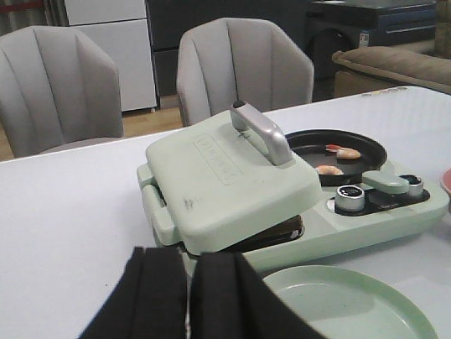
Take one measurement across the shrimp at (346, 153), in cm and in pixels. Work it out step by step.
Real size ≈ 5.2 cm
Edges: (326, 149), (360, 156)
Size in pixels = √((360 − 326)² + (156 − 149)²) = 35 px
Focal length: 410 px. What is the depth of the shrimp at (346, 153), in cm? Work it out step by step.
Distance from the camera = focal length × real size ÷ size in pixels = 410 × 5.2 ÷ 35 = 60.9 cm
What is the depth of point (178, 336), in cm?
7.7
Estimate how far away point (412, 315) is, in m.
0.408
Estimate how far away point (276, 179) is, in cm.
44.9
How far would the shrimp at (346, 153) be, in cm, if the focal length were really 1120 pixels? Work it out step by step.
Distance from the camera = focal length × real size ÷ size in pixels = 1120 × 5.2 ÷ 35 = 166.4 cm
